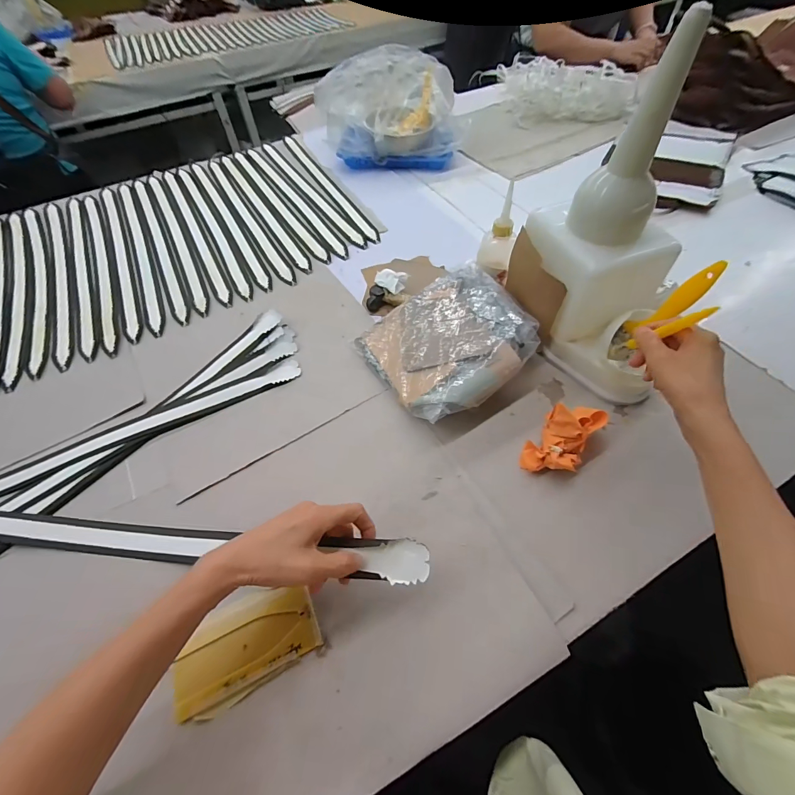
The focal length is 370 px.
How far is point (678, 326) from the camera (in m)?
0.379
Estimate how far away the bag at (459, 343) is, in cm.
53.1
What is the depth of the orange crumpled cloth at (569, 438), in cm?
43.7
